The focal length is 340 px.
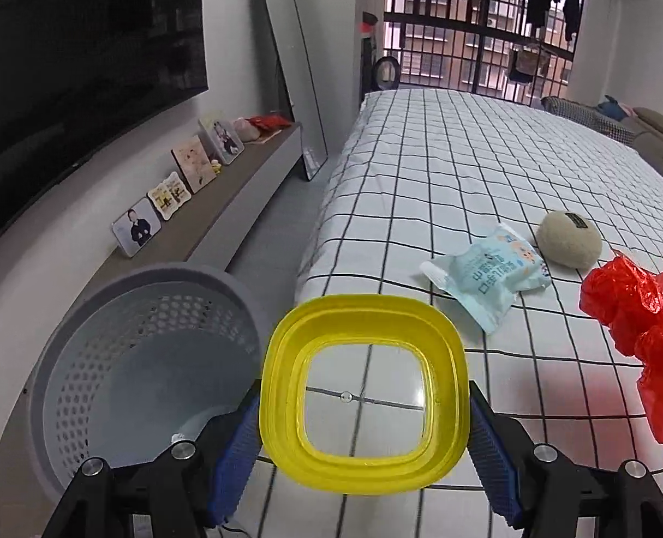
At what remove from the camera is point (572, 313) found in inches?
8.76

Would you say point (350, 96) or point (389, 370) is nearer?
point (389, 370)

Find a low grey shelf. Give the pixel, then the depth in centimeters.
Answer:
(234, 207), 113.5 centimeters

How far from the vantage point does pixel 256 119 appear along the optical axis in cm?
153.5

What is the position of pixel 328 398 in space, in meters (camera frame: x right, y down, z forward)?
(-0.002, 0.074, 0.180)

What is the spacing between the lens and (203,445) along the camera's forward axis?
77mm

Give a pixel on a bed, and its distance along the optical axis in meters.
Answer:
(473, 180), 0.397 meters

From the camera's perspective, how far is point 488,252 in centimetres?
22.5

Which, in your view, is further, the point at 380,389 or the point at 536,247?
the point at 536,247

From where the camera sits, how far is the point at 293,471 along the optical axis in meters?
0.089

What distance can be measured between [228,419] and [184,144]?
124.8 centimetres

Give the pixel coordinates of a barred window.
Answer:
(473, 44)

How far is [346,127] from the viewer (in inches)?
87.36

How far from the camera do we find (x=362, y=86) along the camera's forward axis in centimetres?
268.5

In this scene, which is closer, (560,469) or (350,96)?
(560,469)

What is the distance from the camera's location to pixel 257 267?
1.361 metres

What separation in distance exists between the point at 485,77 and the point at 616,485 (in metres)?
4.257

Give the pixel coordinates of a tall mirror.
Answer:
[287, 61]

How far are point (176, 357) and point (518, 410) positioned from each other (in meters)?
0.374

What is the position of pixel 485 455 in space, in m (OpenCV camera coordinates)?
(0.044, 0.054, 0.078)

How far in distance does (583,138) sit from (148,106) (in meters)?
1.279
